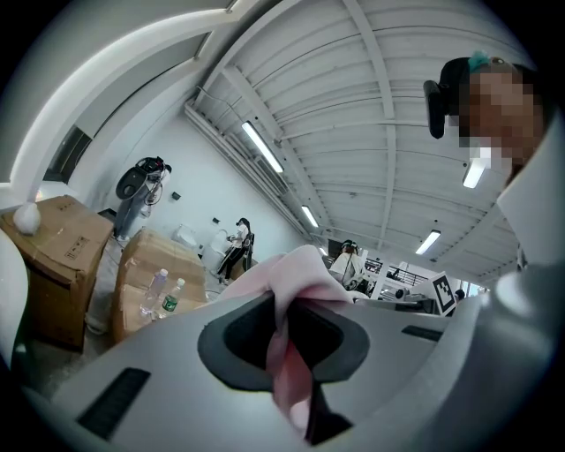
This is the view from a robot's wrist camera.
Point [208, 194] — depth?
The camera is separated from point [208, 194] by 2.80 meters.
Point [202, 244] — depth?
The camera is separated from point [202, 244] by 2.90 meters.
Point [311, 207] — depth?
The camera is separated from point [311, 207] by 3.76 meters.
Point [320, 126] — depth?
The camera is separated from point [320, 126] by 1.62 meters.
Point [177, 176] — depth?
The camera is separated from point [177, 176] by 2.24 meters.
